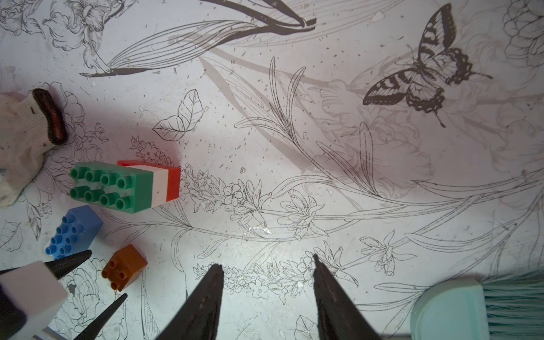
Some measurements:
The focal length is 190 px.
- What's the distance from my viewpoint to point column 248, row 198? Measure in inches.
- 7.7 in.
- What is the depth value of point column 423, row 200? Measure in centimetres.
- 16.4 cm.
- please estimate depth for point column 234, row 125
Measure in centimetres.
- 19.4 cm.
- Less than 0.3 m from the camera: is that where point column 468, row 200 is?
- Yes.
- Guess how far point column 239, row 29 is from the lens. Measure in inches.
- 7.3 in.
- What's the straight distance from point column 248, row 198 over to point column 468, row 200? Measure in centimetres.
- 18.9 cm.
